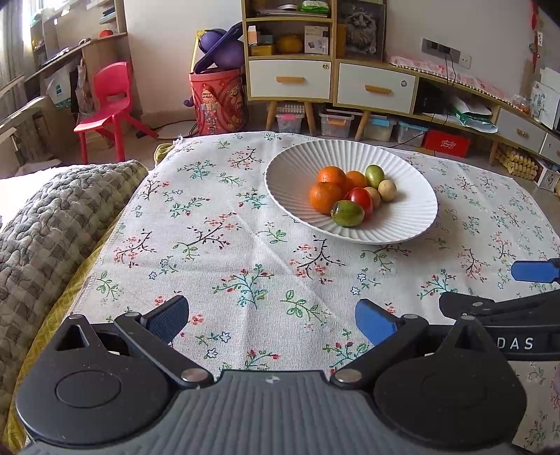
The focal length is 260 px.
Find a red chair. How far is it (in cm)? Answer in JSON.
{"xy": [108, 102], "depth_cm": 105.3}
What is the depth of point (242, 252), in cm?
26.2
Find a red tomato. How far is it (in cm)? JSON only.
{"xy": [360, 198], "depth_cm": 26.6}
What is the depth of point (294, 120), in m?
1.16
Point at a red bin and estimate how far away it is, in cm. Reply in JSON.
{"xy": [216, 102], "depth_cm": 107.3}
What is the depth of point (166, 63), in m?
1.15
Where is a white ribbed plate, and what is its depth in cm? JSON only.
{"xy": [413, 217], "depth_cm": 25.8}
